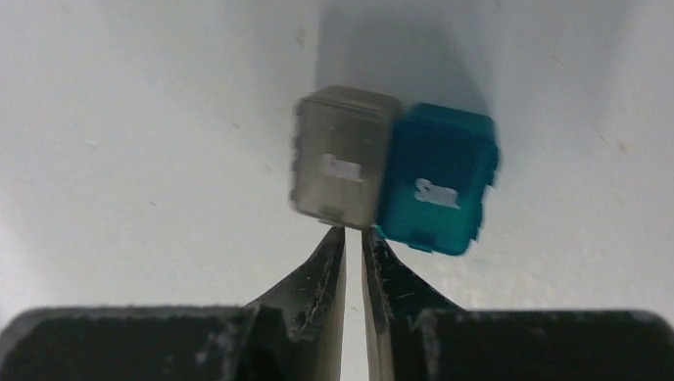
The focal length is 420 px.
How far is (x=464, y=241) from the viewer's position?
121 mm

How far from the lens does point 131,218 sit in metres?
0.197

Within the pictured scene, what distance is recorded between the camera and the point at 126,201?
193 millimetres

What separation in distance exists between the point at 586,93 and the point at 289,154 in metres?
0.097

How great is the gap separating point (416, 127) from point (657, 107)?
66mm

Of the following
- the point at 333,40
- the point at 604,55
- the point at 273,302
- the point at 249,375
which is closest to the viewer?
the point at 249,375

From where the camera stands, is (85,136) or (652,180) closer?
(652,180)

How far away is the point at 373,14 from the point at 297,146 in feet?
0.150

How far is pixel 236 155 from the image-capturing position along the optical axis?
16.3 cm

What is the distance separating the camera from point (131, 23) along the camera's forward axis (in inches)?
6.02

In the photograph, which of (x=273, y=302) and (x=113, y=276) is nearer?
(x=273, y=302)

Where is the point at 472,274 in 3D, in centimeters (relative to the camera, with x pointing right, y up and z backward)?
(4.9, -3.1, -15.1)

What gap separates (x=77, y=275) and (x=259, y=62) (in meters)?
0.167

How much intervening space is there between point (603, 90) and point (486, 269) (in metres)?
0.070

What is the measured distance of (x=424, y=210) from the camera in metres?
0.120

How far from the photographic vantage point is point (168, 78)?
0.518 ft

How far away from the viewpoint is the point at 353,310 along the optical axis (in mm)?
179

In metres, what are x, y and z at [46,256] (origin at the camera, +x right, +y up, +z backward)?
(-0.155, -0.035, -0.231)

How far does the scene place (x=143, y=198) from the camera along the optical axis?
18.9 cm

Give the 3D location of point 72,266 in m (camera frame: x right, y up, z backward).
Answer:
(-0.140, -0.040, -0.227)

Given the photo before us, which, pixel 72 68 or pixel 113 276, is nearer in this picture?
pixel 72 68

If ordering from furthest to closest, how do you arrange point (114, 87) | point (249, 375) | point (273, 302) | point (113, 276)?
point (113, 276), point (114, 87), point (273, 302), point (249, 375)

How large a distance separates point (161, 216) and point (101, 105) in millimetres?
52
